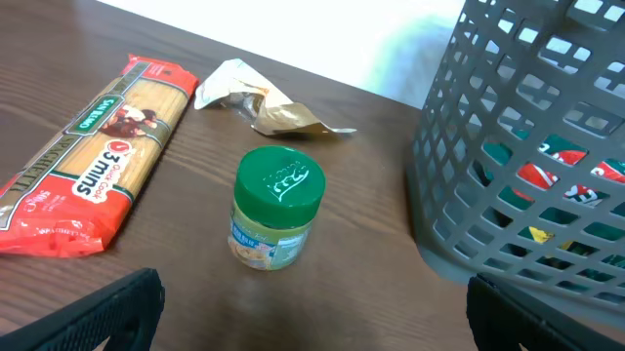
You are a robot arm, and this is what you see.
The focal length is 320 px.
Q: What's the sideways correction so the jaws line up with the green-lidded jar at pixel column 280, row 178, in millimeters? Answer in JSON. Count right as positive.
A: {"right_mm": -24}
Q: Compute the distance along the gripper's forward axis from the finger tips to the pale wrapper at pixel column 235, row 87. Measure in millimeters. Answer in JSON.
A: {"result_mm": 344}
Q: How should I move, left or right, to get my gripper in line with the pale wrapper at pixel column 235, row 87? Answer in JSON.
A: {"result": "left"}
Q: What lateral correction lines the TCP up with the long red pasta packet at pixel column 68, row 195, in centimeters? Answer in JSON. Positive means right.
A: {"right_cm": -18}
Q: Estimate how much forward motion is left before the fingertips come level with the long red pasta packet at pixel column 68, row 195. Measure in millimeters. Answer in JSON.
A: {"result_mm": 132}
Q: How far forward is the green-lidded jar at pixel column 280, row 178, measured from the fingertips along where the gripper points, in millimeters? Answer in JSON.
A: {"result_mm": 132}
